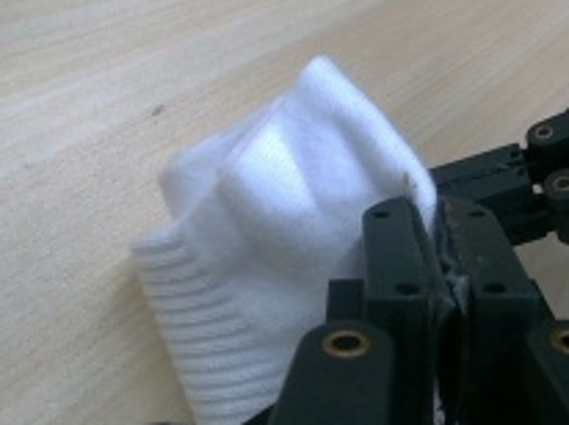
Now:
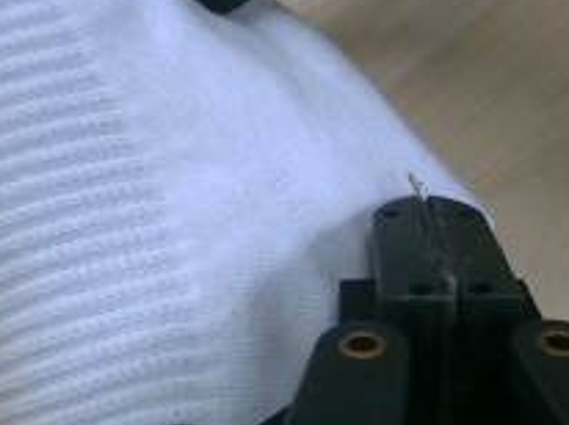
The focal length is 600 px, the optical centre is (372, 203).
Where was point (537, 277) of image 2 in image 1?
hidden
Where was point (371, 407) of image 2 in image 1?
on the gripper
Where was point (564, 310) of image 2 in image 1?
out of view
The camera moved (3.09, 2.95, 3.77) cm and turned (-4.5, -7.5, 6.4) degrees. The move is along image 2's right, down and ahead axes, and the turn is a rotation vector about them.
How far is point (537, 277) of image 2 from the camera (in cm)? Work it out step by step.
In image 1: hidden, so can't triangulate
Depth by eye ≈ 14.9 cm
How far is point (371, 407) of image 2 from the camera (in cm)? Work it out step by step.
In image 1: it moves with the camera, so can't triangulate
Depth by eye ≈ 5.8 cm
